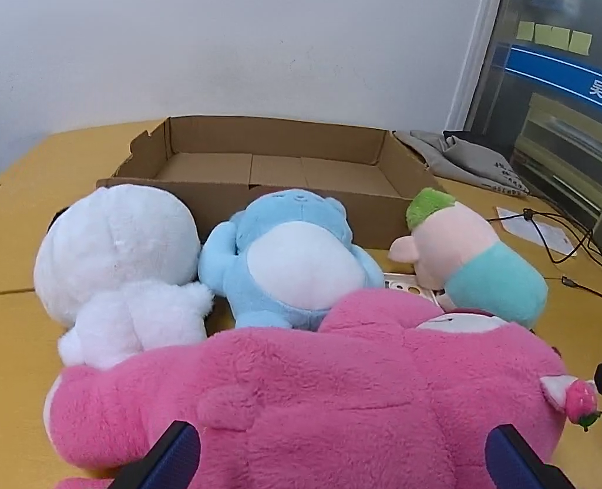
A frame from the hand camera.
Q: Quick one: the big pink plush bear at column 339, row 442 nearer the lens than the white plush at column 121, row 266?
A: Yep
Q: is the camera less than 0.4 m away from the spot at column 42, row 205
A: Nope
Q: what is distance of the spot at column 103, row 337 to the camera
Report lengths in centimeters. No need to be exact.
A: 22 cm
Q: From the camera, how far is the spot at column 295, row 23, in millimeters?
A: 894 mm
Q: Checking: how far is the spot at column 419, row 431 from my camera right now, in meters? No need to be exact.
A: 0.14 m
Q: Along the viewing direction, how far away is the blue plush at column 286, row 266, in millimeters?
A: 270 mm
